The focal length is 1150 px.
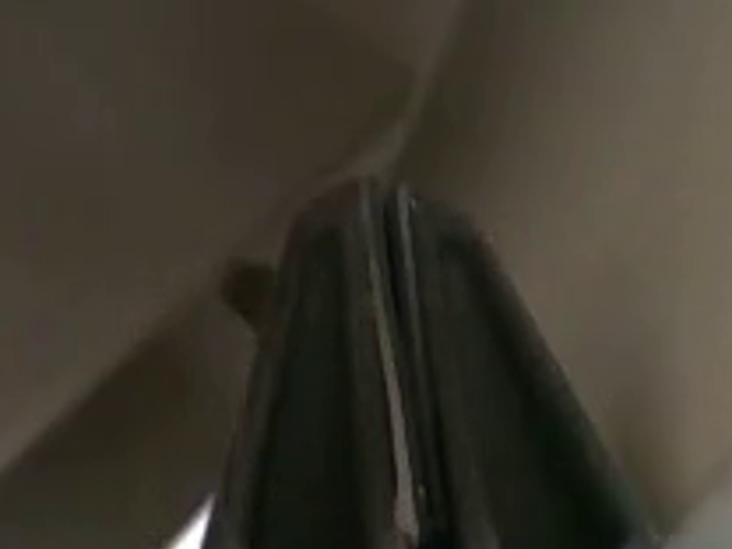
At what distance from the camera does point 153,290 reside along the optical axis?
392 millimetres

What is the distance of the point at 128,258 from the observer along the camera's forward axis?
398 millimetres

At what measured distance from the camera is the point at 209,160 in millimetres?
442

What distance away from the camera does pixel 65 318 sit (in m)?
0.38

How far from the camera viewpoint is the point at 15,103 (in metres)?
0.44

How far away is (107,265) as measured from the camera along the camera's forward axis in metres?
0.40
